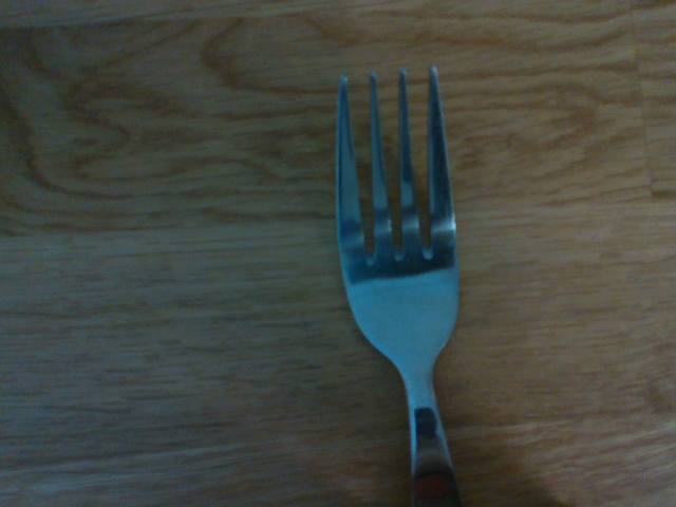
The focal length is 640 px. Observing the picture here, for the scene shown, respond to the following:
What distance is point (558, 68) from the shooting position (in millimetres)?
156

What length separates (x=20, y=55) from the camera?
153 millimetres

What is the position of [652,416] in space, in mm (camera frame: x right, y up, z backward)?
(71, -38, -147)

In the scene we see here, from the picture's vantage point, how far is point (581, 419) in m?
0.146

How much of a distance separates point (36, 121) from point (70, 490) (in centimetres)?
8.4

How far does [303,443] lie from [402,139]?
73 millimetres

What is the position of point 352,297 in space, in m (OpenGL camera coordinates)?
(0.003, -0.011, -0.146)

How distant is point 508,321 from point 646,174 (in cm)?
4.9

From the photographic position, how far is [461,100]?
15.4cm

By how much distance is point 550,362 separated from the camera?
147 mm

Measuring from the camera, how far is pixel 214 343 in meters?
0.146

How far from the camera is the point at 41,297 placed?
14.6 centimetres

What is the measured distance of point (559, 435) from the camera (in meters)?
0.145

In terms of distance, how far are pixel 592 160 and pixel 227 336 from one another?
0.312 ft

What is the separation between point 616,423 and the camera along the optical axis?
146 millimetres

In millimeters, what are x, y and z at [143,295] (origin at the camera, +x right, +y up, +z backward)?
(-45, -11, -147)

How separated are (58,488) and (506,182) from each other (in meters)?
0.122

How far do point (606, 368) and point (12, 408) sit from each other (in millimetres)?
134
